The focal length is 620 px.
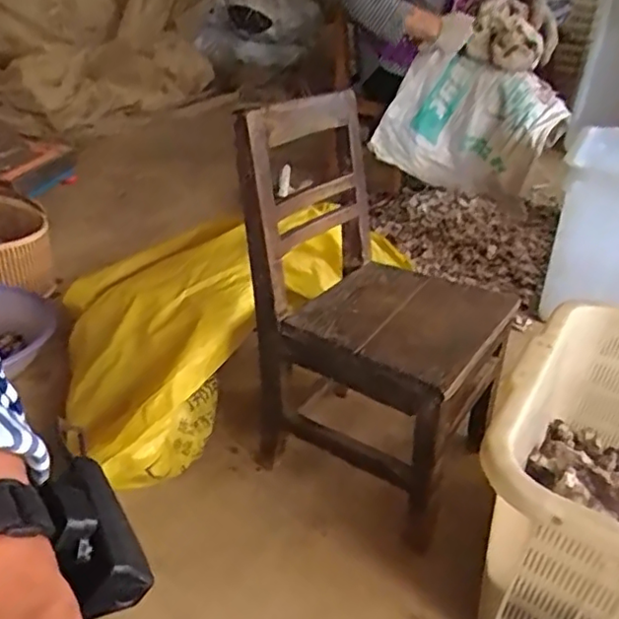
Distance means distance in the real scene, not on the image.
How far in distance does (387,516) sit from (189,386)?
32.3 centimetres

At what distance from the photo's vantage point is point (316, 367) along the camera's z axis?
77.3 centimetres

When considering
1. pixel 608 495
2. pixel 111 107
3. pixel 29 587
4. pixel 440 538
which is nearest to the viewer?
pixel 29 587

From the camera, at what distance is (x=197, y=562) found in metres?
0.76

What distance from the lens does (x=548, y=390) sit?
873 mm

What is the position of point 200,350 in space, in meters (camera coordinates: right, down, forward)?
(-0.149, 0.056, 0.847)

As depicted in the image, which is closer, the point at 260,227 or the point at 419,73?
the point at 260,227

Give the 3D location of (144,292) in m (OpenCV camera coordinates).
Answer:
(-0.254, -0.026, 0.949)

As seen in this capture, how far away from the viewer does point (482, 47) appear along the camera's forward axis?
151.4cm

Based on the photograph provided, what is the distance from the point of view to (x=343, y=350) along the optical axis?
735mm

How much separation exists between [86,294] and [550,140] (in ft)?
4.06

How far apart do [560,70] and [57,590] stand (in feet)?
7.24

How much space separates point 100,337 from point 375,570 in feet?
1.73

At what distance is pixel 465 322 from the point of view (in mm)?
760

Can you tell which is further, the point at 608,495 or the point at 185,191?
the point at 185,191

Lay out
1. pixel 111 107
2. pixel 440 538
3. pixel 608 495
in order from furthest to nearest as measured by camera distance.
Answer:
1. pixel 111 107
2. pixel 440 538
3. pixel 608 495

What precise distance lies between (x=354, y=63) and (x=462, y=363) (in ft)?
4.36

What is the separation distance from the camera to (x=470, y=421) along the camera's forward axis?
94.8 cm

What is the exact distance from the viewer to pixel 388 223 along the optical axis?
1.60 meters

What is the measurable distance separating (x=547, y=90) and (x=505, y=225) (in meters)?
0.33

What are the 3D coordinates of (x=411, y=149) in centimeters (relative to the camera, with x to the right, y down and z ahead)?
(26.7, -41.9, 161.5)

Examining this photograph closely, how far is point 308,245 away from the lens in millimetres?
1091

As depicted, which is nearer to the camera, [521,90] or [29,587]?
[29,587]
